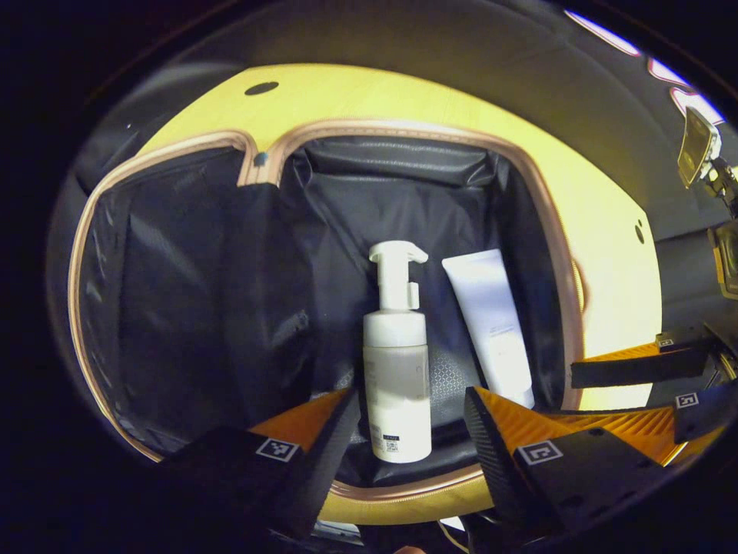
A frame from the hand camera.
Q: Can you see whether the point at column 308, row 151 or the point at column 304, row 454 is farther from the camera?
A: point at column 308, row 151
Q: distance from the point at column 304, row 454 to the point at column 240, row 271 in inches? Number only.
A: 4.8
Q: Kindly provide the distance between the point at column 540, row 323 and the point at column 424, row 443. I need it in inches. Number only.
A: 6.0
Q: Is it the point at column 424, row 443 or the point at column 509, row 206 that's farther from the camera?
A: point at column 509, row 206
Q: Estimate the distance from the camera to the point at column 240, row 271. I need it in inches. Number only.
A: 5.8
